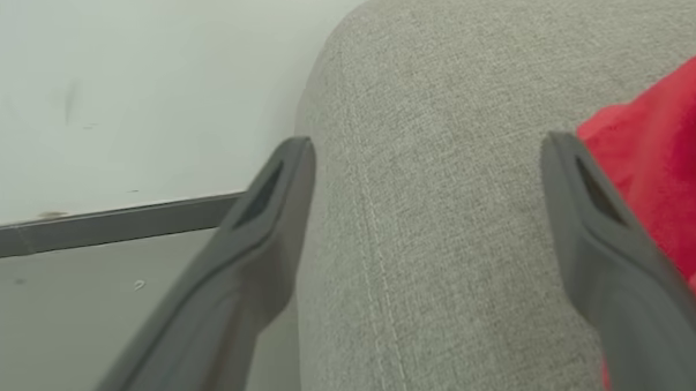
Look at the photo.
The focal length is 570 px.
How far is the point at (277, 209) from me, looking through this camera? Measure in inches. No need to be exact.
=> roughly 3 in
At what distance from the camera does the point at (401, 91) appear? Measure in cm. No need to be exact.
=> roughly 25 cm
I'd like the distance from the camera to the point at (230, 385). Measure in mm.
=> roughly 74 mm
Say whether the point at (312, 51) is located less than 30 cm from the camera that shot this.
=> no
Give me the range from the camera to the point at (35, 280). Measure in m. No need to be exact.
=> roughly 0.61 m
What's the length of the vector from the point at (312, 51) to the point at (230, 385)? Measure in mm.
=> roughly 443 mm
